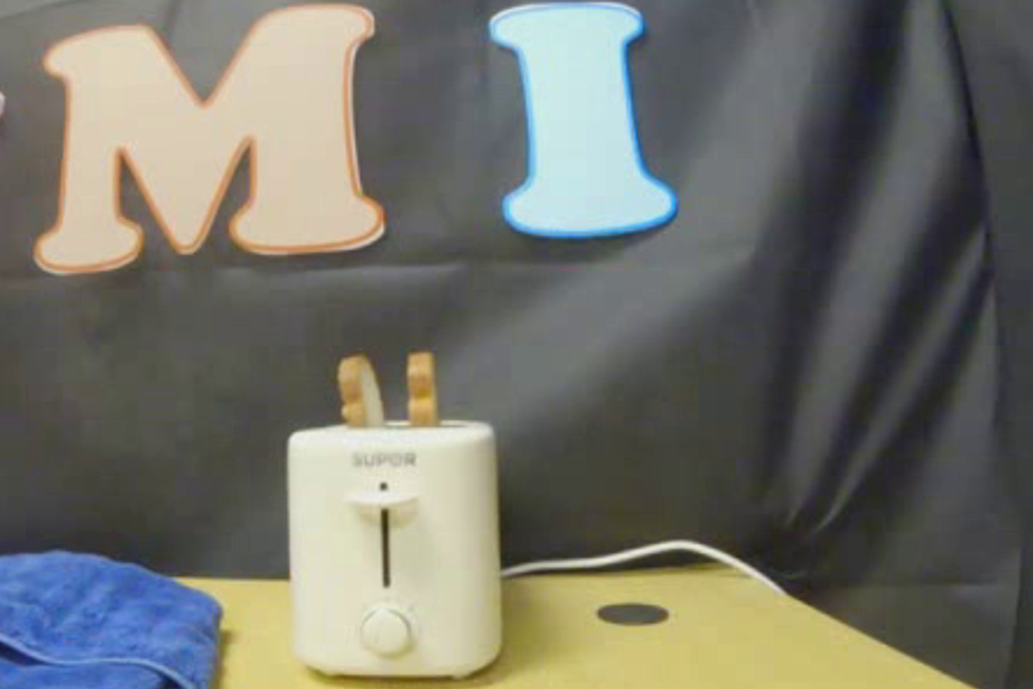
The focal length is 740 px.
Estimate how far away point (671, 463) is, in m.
0.772
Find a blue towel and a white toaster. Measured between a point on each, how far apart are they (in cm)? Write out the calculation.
Blue towel: pixel (89, 627), depth: about 45.3 cm
White toaster: pixel (391, 479), depth: about 46.9 cm
Offset in the image plane: about 24.0 cm
Depth offset = 46.9 - 45.3 = 1.6 cm
Total distance = sqrt(offset in the image plane^2 + depth offset^2) = sqrt(24.0^2 + 1.6^2) = 24.1 cm
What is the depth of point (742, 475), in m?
0.771
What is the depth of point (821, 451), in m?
0.765
